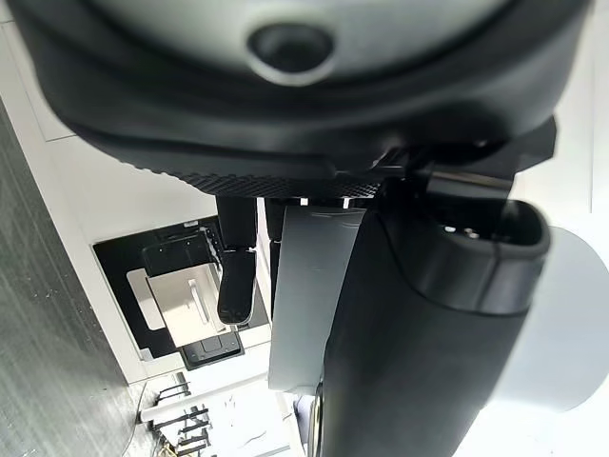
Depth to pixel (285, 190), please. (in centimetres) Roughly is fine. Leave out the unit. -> 9
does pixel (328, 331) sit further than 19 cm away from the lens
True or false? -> False
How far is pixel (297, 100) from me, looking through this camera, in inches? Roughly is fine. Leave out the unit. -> 2
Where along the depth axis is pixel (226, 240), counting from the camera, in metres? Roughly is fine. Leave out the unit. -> 0.14
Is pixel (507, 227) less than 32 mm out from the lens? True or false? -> False
